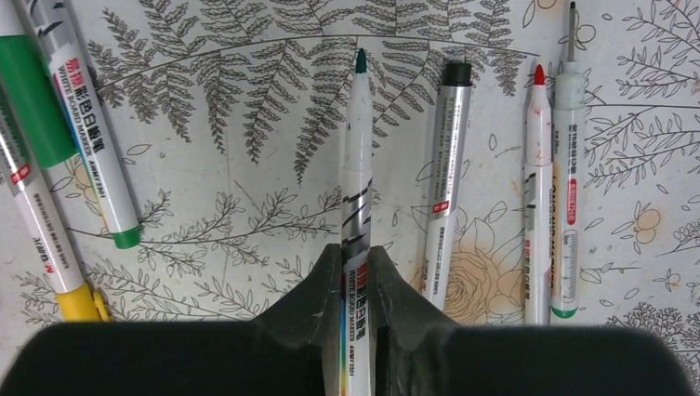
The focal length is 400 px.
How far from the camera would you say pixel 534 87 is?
0.142 metres

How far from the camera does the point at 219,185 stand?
0.155 meters

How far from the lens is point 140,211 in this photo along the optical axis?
0.516ft

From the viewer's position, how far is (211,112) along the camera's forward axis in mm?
145

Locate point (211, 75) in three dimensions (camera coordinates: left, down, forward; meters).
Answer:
(0.048, -0.042, 0.141)

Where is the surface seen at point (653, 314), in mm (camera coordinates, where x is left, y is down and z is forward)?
(-146, 56, 186)

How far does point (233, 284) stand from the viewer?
170 mm

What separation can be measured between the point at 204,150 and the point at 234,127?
0.57 inches

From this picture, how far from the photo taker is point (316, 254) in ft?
0.547

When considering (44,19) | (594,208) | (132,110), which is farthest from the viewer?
(594,208)

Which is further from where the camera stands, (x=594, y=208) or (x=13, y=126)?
(x=594, y=208)

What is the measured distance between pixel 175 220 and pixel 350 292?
0.252 feet

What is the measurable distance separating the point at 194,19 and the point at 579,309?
200 mm

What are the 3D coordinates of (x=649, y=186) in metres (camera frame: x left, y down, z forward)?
(-0.125, -0.005, 0.163)

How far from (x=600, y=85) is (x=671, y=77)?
28 millimetres

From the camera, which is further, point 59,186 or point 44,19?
point 59,186

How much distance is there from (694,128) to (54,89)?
23.5 cm

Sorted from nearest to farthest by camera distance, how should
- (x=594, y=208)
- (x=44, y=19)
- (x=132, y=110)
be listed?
(x=44, y=19)
(x=132, y=110)
(x=594, y=208)

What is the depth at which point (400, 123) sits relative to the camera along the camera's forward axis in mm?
150

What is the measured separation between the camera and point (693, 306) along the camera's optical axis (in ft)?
0.608

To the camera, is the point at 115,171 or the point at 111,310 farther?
the point at 111,310

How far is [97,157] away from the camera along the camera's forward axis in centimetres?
13.9

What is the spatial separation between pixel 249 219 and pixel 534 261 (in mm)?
117
